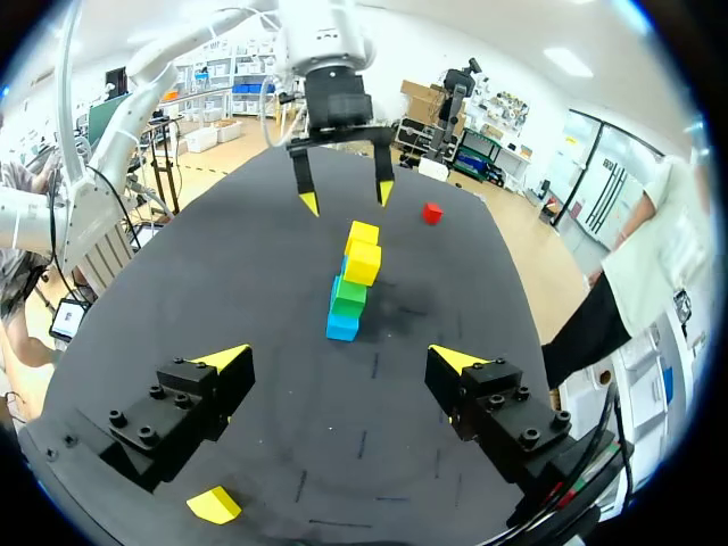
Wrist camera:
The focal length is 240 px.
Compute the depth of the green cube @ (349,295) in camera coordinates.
233 millimeters
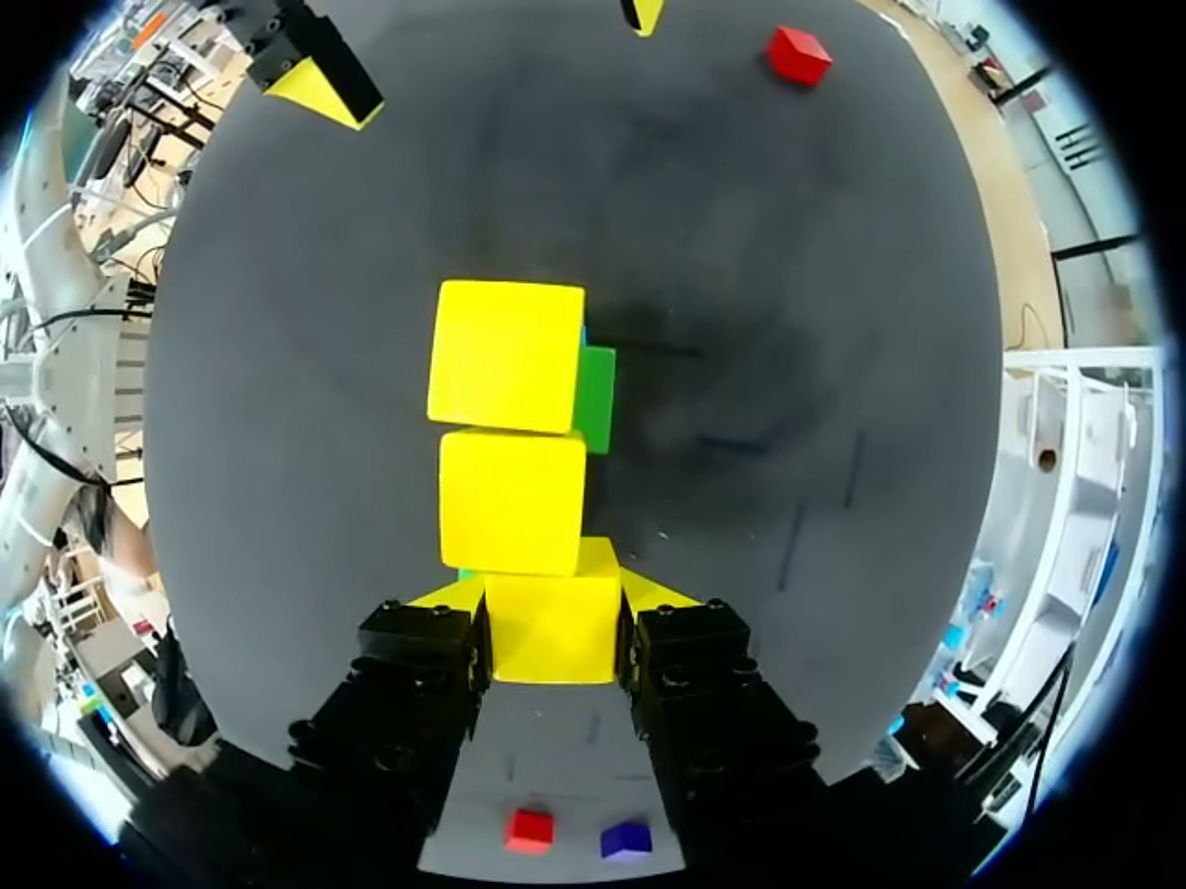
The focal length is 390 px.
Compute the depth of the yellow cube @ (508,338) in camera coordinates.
78 millimeters
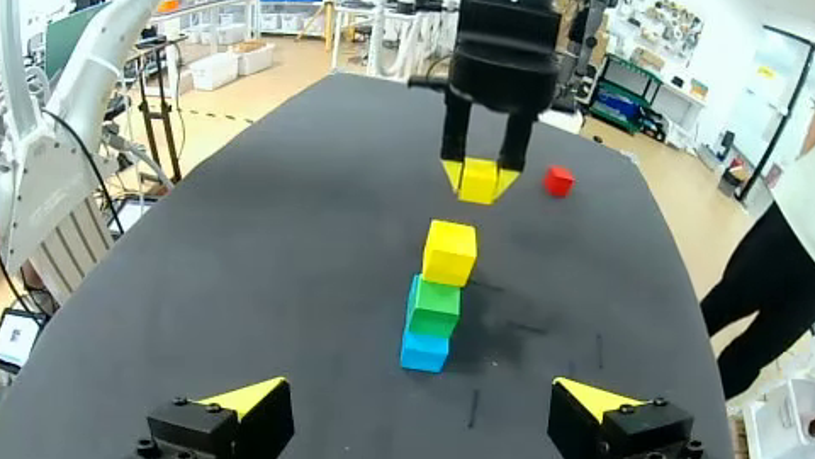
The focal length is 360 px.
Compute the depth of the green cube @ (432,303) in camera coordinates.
233 millimeters
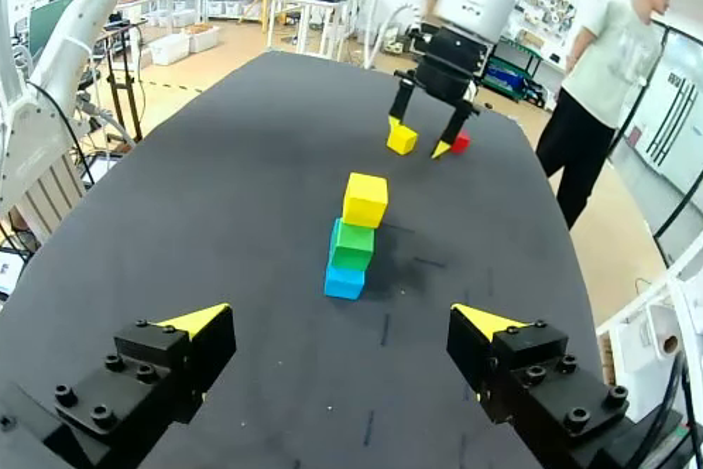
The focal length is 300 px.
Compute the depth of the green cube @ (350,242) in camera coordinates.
233 millimeters
